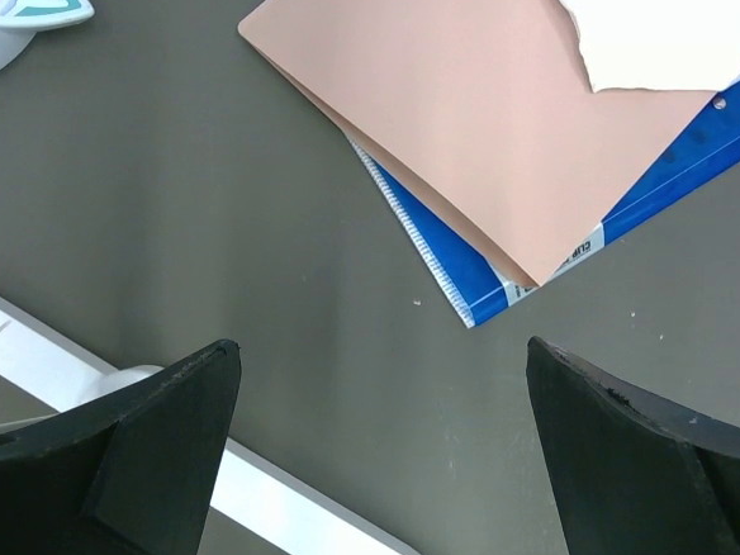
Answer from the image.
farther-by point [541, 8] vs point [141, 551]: 19.4 centimeters
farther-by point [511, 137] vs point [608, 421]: 17.5 centimeters
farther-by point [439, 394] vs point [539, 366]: 14.8 centimeters
